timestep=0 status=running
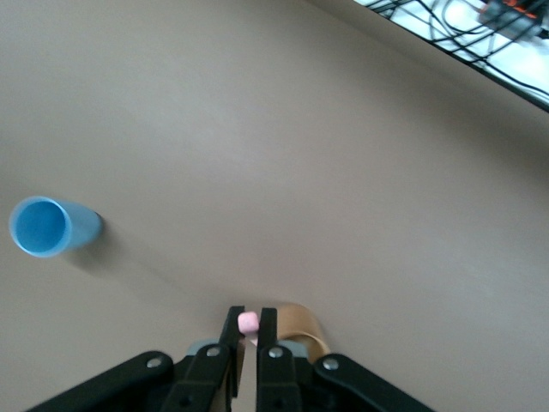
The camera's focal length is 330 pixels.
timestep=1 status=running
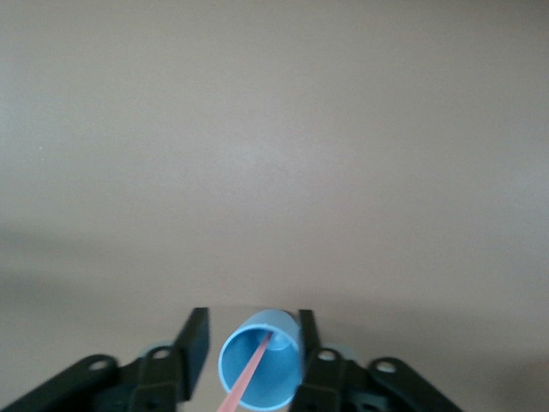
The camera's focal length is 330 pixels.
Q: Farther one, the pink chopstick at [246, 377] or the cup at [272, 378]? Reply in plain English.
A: The cup is further.
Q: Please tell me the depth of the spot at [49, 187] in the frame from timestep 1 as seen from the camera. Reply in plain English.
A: About 0.445m from the camera.
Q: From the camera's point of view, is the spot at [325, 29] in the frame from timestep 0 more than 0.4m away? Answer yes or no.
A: Yes.
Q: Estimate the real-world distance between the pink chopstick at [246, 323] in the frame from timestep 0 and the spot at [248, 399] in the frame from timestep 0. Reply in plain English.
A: I get 0.481m.
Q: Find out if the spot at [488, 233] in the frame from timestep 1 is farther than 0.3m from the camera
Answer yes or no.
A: Yes.
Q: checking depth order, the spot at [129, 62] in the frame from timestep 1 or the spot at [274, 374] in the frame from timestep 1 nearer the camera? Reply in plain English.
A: The spot at [274, 374] in the frame from timestep 1 is closer to the camera.
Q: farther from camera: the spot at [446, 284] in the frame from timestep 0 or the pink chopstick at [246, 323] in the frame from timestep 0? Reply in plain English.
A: The more distant is the spot at [446, 284] in the frame from timestep 0.
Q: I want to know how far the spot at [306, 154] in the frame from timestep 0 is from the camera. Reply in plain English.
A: About 0.544m from the camera.
